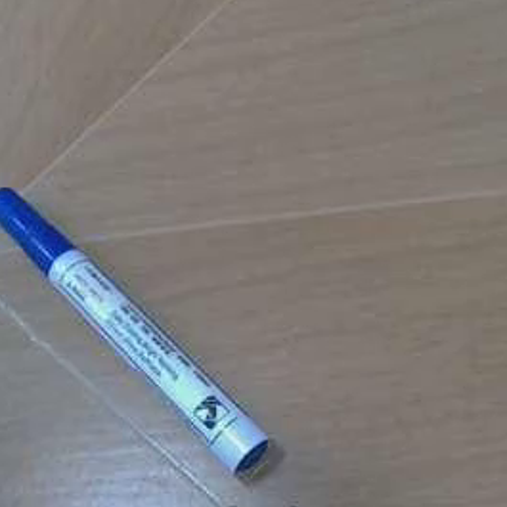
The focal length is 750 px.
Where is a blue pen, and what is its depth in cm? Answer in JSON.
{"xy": [234, 437], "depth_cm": 23.2}
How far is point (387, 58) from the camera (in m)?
0.296
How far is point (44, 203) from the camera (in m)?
0.295
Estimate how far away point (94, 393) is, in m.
0.263
